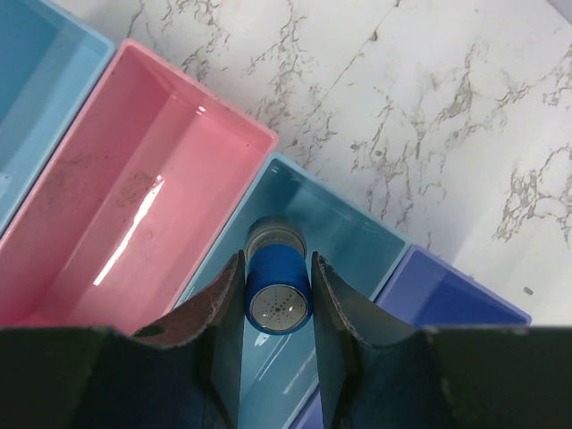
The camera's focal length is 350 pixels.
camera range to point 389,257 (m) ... 0.16
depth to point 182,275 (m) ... 0.22
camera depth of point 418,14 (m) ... 0.22
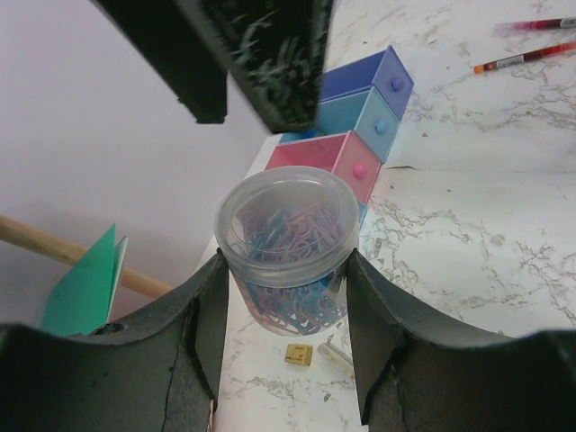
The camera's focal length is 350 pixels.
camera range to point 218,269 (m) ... 0.12
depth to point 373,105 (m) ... 0.47
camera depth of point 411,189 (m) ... 0.44
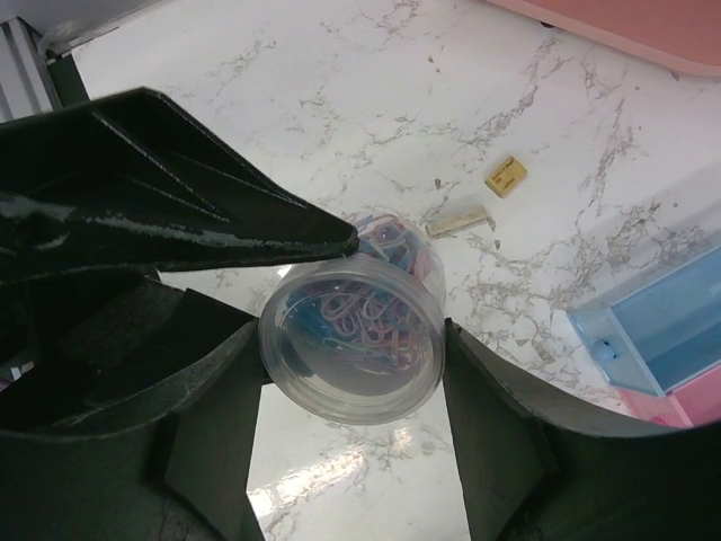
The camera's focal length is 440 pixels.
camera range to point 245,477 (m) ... 0.12
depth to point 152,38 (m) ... 0.45
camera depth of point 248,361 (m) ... 0.12
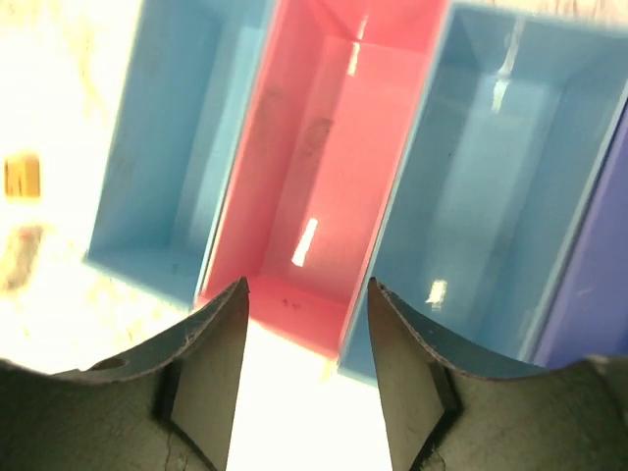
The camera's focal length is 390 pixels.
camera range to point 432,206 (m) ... 0.23
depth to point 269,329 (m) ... 0.18
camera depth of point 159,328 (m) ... 0.28
